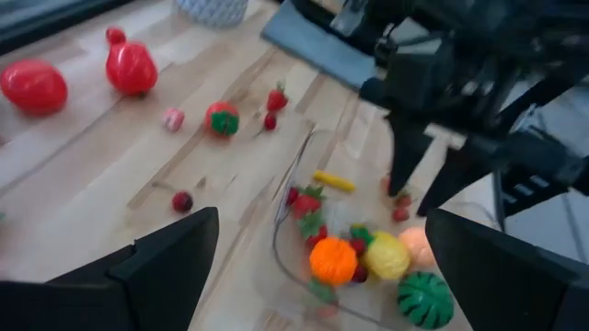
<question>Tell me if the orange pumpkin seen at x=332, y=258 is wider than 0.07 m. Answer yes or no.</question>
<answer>No</answer>
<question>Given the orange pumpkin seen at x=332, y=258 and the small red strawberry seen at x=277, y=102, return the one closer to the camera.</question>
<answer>It looks like the orange pumpkin is nearer.</answer>
